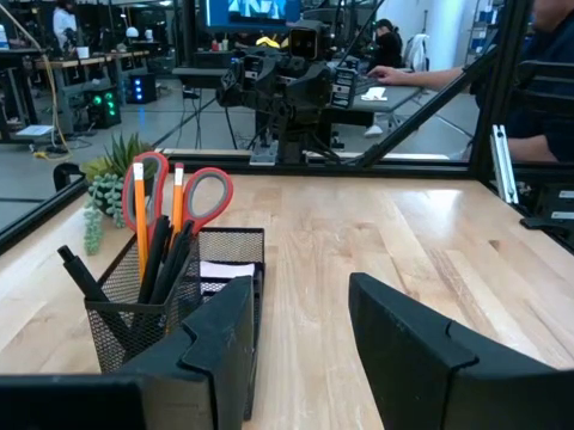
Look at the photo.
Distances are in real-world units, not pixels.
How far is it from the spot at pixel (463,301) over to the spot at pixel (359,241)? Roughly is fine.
15 cm

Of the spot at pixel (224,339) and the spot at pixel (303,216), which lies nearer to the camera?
the spot at pixel (224,339)

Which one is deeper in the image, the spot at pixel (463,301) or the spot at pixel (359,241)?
the spot at pixel (359,241)

